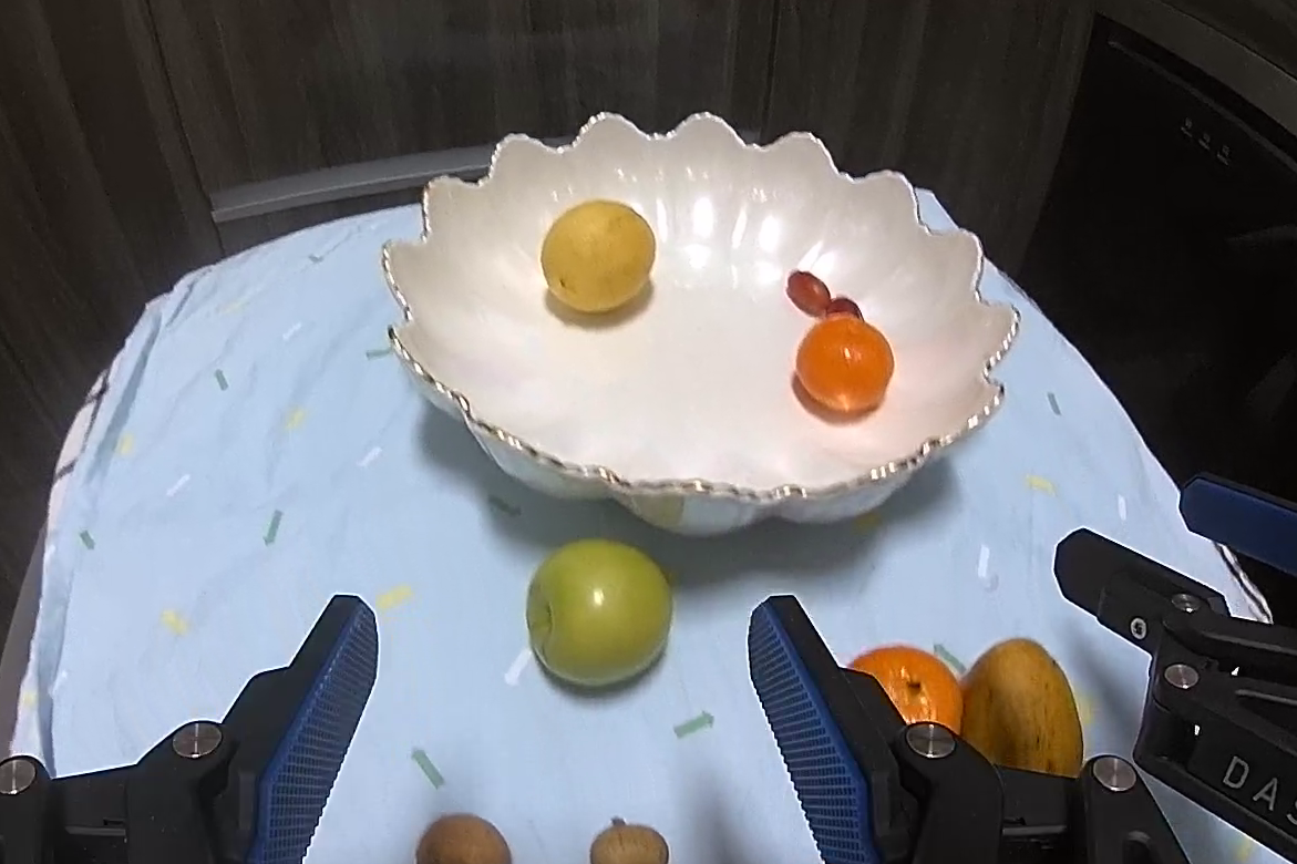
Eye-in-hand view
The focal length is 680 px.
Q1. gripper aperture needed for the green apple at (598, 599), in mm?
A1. Looks like 45 mm.

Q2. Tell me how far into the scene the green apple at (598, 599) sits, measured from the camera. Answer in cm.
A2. That's 20.1 cm.

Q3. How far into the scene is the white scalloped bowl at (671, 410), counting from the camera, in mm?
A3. Around 302 mm.

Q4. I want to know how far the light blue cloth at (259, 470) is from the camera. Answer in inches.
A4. About 11.3 in.

